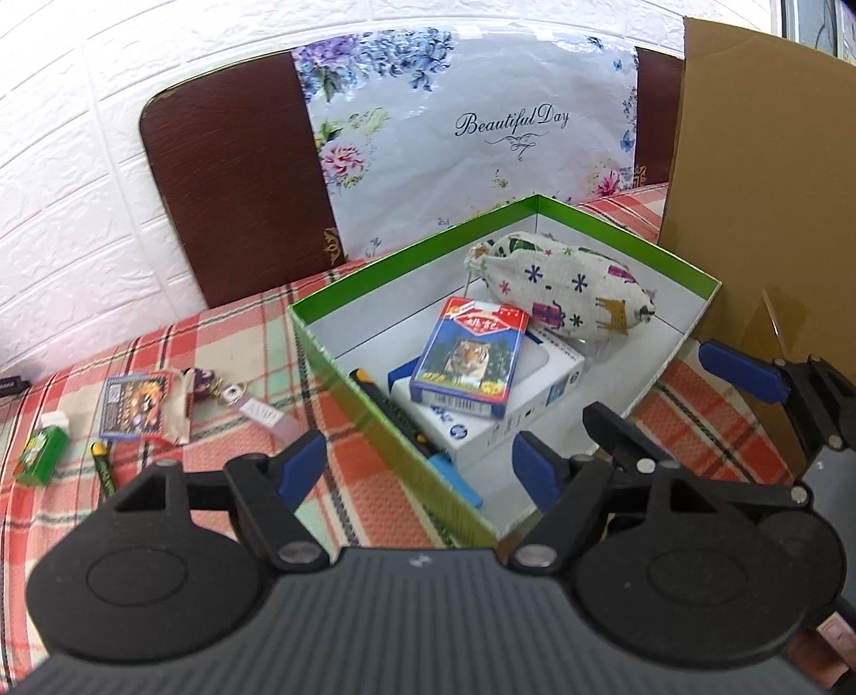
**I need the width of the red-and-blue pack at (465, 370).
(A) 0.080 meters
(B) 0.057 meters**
B

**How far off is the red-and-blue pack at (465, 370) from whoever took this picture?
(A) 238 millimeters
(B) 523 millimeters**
A

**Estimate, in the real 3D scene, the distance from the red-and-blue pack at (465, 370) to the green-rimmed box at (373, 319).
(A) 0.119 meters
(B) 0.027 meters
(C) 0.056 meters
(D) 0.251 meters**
A

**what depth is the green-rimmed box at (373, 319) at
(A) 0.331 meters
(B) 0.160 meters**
A

